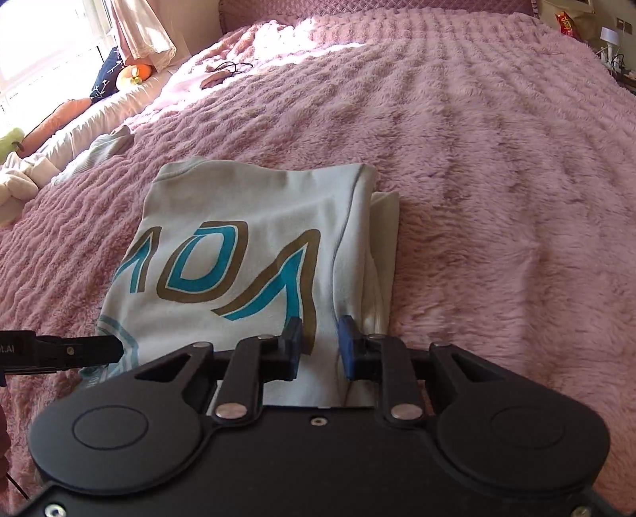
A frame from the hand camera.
Question: Would you say the shirt at (x=254, y=247) lies more than 8 centimetres from where the camera is?
Answer: yep

Question: Please identify which of pixel (x=84, y=204) and the blanket at (x=477, y=158) is nearest the camera.
Answer: the blanket at (x=477, y=158)

Question: how far is the blanket at (x=477, y=158) from pixel (x=315, y=23) in real life
Answer: around 148.2 centimetres

Question: Could you work out the distance between pixel (x=353, y=16) and the shirt at (x=254, y=247)?
Answer: around 158.8 centimetres

Question: Between pixel (x=243, y=62) and pixel (x=559, y=228), what's the distance?
Answer: around 130.5 centimetres

Question: Taking pixel (x=469, y=335) as the reference, how far behind it is pixel (x=315, y=23) in depth?
Answer: around 105.1 centimetres

Question: Depth estimate for pixel (x=559, y=228), please.
Answer: around 16.0 centimetres

Question: what is the distance from camera to pixel (x=243, y=62) minus the distance to pixel (x=92, y=210)
Answer: around 70.0 centimetres

